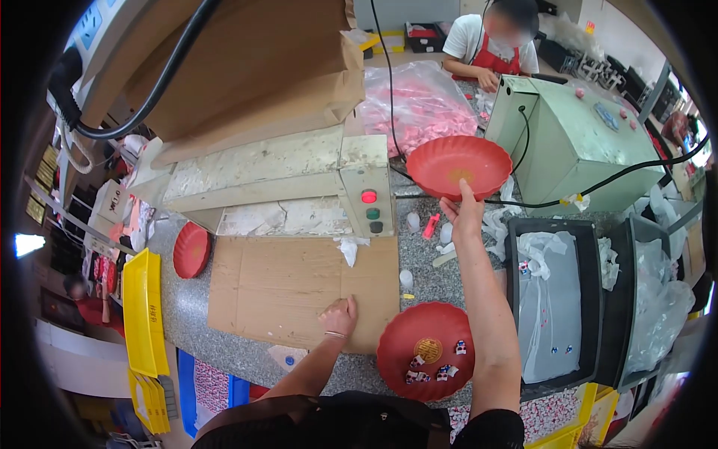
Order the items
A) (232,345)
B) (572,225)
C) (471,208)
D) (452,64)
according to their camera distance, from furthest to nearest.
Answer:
(452,64)
(232,345)
(572,225)
(471,208)

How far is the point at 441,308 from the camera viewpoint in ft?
1.653

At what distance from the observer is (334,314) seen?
515mm

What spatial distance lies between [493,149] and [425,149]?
0.180 meters

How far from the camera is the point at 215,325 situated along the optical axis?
615 mm

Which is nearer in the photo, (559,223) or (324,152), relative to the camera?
(324,152)

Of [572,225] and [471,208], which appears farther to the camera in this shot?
[572,225]

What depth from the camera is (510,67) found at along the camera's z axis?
733 millimetres

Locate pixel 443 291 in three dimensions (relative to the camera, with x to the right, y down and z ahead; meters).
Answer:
(0.187, 0.174, 0.544)

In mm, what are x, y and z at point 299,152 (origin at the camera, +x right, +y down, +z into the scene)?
(-132, -132, 406)

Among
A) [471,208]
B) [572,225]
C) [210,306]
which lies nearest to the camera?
[471,208]

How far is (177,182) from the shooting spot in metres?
0.489

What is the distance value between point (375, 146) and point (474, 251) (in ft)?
0.791

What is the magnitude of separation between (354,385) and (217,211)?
73.2cm

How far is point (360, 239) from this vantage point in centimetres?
62.0

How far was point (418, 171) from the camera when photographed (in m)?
0.549

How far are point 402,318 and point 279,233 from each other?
435mm

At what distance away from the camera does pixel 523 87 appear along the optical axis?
40.9 centimetres

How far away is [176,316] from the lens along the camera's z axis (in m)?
0.653

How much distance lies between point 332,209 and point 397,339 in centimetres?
40.0

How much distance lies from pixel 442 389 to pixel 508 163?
0.552 meters

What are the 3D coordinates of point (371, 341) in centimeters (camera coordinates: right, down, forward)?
(0.6, 29.9, 52.5)

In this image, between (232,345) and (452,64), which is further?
(452,64)
